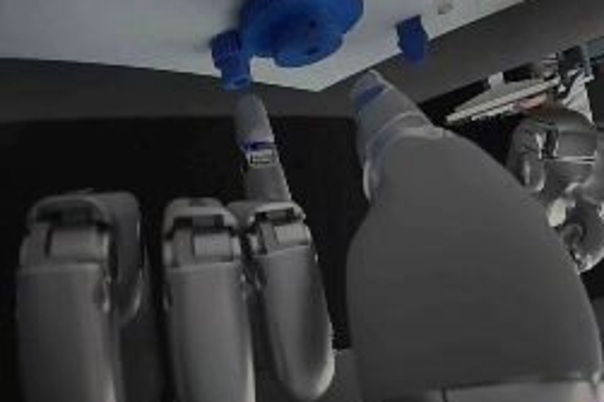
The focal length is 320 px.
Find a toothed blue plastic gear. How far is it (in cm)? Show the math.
Pixel: (299, 18)
Edges: (242, 31), (361, 1)
Size in the image = sqrt((361 - 242)^2 + (31 - 1)^2) = 123 px
Actual size ≈ 5.3 cm
Depth = focal length * actual size / size in the image = 320 * 5.3 / 123 = 13.8 cm
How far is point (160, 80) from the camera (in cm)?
17.5
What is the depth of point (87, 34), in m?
0.103
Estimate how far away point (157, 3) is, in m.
0.107
